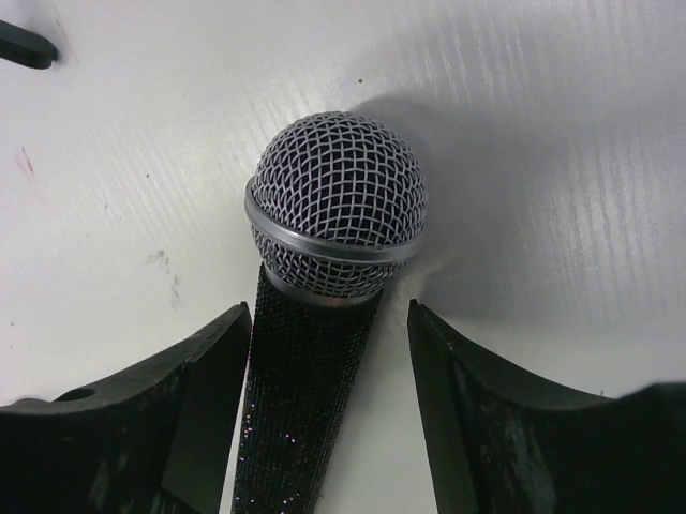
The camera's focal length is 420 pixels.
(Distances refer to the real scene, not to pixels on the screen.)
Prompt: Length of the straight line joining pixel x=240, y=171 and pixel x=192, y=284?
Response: 6.2 cm.

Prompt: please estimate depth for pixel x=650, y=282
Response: 12.5 cm.

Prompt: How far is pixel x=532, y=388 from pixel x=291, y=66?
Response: 11.6 cm.

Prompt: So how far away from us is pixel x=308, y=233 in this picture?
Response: 10.1 cm.

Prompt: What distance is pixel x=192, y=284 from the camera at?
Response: 18.9 cm.

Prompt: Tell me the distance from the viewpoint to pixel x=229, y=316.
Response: 13.1 cm.

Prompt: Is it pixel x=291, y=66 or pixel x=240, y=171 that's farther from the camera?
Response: Pixel x=240, y=171.

